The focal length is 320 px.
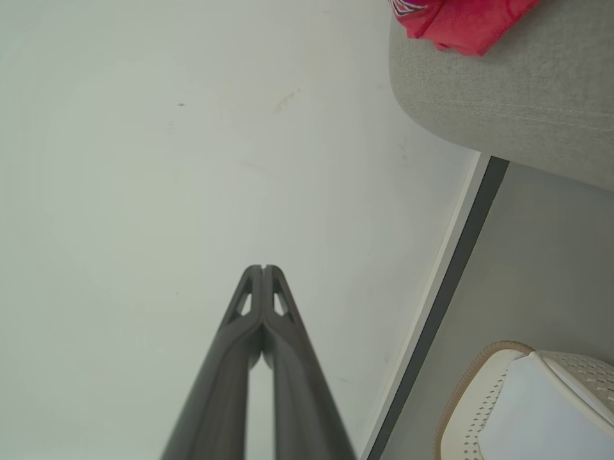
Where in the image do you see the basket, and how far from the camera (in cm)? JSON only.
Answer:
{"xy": [460, 397], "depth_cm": 48.9}

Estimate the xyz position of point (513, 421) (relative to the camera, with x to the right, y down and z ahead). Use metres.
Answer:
(0.308, 0.288, 0.470)

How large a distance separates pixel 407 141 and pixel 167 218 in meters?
0.45

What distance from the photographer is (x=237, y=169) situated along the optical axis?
1.776 feet

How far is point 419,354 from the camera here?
0.79 m

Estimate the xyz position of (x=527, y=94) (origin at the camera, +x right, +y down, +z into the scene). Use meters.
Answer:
(0.137, -0.084, 0.214)

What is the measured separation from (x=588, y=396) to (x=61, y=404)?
3.305 feet

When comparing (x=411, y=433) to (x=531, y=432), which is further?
(x=411, y=433)

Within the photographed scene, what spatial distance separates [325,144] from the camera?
557mm

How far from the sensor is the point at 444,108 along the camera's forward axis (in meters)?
0.31

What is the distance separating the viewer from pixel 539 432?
433 mm

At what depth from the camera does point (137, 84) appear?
1.520 ft

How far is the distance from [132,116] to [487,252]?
2.313 feet

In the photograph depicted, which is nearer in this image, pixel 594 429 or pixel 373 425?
pixel 594 429

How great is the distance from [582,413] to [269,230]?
0.51m

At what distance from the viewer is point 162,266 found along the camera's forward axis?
581 mm

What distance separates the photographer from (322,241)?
62.6cm

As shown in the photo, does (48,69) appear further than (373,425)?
No
